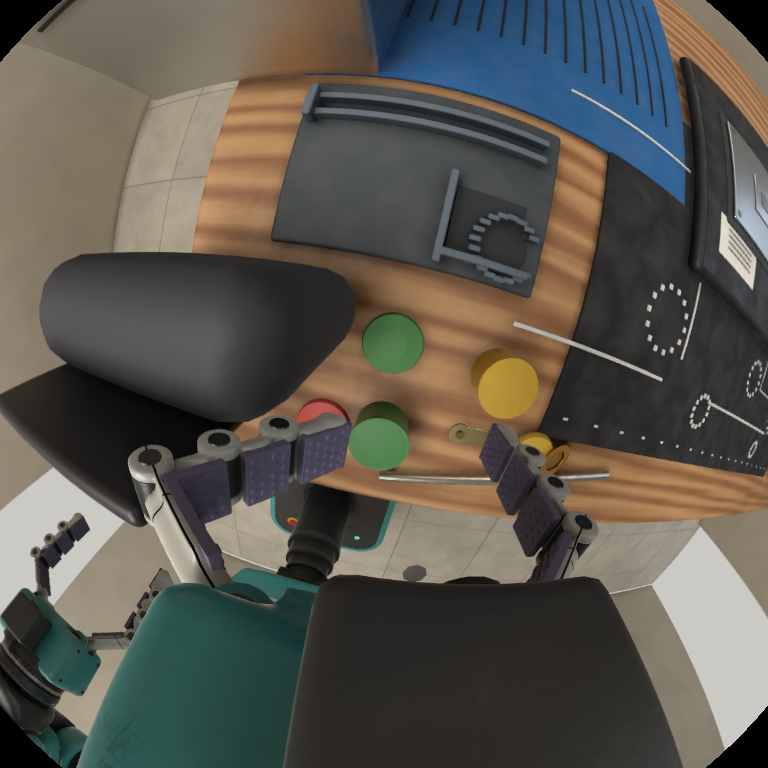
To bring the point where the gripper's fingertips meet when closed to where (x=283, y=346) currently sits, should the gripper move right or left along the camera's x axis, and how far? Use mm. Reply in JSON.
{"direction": "left", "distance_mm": 43}

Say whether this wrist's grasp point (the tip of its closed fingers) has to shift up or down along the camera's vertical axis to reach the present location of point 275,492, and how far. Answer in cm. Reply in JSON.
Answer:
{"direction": "down", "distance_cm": 1.8}

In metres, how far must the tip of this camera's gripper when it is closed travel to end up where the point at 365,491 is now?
0.27

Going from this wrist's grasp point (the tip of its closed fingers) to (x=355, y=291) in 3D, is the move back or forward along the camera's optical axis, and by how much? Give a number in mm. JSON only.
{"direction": "forward", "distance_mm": 154}

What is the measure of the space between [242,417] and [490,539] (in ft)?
5.29

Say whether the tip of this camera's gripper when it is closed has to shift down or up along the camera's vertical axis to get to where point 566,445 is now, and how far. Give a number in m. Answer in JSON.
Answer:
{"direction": "down", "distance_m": 0.058}

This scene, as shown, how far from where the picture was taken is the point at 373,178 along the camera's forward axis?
24.9 cm

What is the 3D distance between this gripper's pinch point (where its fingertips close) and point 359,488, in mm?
269

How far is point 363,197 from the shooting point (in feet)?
0.84

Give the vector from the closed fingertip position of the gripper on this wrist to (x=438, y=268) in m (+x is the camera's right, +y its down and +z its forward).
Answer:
(0.051, -0.133, 0.128)

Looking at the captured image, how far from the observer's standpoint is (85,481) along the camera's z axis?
69 mm

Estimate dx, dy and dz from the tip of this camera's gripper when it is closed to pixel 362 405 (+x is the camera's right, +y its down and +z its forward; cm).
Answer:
(-2.6, 0.4, 19.7)

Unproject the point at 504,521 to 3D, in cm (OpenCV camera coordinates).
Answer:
(60.5, 69.0, 132.6)

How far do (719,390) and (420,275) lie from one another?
0.56 m

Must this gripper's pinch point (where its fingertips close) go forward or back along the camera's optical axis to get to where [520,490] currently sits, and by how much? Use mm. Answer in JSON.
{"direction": "back", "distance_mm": 38}

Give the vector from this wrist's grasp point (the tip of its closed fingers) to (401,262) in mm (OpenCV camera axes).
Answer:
(15, -140, 132)

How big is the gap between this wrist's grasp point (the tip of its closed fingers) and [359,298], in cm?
19.3

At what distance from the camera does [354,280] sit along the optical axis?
299 millimetres

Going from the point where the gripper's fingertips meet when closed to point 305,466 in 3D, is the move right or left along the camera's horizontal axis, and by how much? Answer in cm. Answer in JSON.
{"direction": "left", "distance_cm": 3.1}

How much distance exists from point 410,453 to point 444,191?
29.7 centimetres
